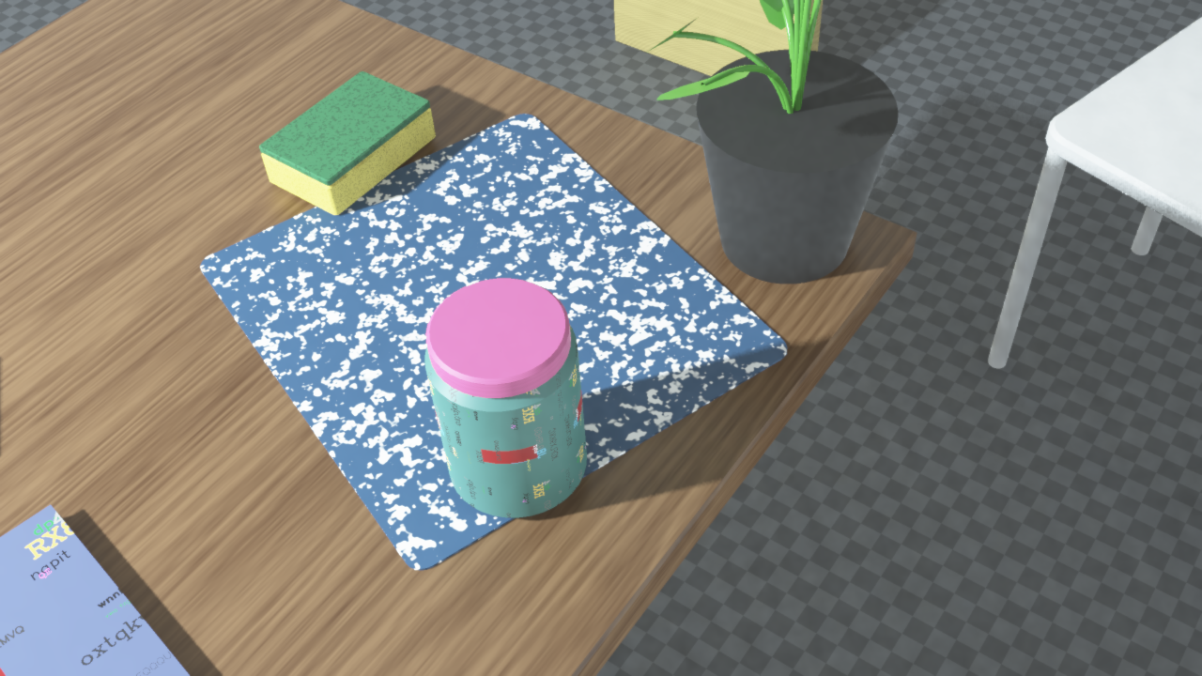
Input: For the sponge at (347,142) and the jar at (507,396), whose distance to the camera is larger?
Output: sponge
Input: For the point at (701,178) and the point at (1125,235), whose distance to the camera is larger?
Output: point at (1125,235)
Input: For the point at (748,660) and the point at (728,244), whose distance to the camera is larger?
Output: point at (748,660)
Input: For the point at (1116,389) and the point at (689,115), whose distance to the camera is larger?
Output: point at (689,115)
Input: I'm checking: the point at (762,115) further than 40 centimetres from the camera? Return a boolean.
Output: true
